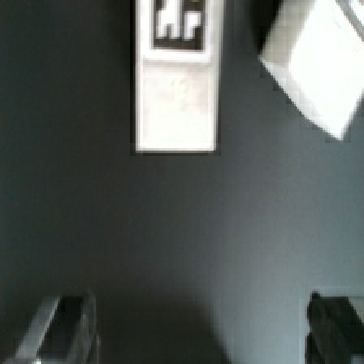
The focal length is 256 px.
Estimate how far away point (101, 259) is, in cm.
13.9
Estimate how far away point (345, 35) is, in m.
0.10
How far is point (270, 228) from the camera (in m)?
0.14
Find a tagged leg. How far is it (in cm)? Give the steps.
Pixel: (176, 81)
Edges: (134, 76), (219, 77)
Size in the image = sqrt((219 - 134)^2 + (77 - 76)^2) = 85 px
True size ≈ 3.2 cm
Distance = focal length * true size / size in the image = 256 * 3.2 / 85 = 9.6 cm
